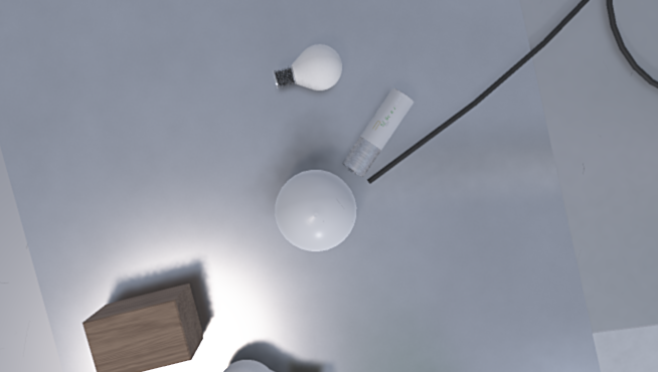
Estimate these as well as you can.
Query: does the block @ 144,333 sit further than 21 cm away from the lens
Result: yes
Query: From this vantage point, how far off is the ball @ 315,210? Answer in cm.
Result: 41.3
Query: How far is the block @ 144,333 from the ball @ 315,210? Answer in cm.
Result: 14.3
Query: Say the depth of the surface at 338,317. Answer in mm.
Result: 475
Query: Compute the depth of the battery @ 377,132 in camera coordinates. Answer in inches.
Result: 17.7
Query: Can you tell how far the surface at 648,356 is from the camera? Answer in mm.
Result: 1443
